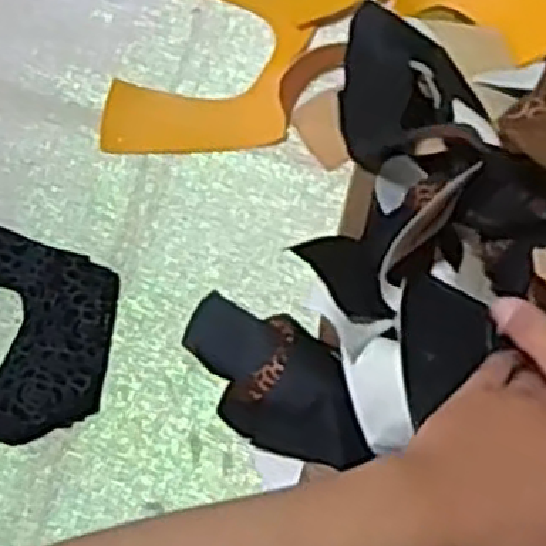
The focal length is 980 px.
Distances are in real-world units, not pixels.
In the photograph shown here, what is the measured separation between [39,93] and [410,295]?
1.005 feet

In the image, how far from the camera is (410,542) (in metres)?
0.42

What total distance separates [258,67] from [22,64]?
0.543 ft

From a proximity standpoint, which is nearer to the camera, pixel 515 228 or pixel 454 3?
pixel 515 228

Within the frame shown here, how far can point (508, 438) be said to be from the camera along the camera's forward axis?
0.46 m

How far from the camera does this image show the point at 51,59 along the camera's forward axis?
0.67m

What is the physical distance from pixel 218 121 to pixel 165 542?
320 millimetres

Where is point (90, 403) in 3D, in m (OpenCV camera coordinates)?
(-0.115, 0.081, 0.612)

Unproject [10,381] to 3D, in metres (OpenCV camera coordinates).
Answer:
(-0.161, 0.066, 0.597)

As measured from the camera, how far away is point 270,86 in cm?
64.7

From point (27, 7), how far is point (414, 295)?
356 mm

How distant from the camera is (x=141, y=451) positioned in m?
0.61

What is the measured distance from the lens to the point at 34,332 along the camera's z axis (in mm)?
600

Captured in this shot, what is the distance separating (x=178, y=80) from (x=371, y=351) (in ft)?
0.86

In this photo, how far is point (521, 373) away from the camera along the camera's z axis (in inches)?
20.13

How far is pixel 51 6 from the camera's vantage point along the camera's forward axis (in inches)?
26.86

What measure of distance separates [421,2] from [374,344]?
0.795 ft

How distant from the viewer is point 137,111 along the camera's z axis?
64.9 centimetres

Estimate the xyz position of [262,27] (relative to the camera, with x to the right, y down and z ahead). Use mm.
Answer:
(-8, -172, 677)
